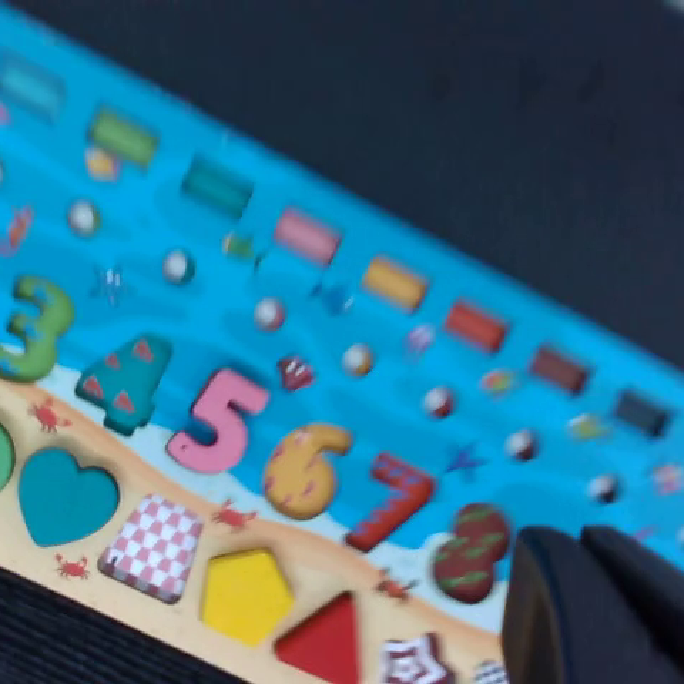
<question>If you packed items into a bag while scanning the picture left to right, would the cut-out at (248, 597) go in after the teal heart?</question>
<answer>yes</answer>
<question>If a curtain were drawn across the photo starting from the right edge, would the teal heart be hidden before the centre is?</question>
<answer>no</answer>
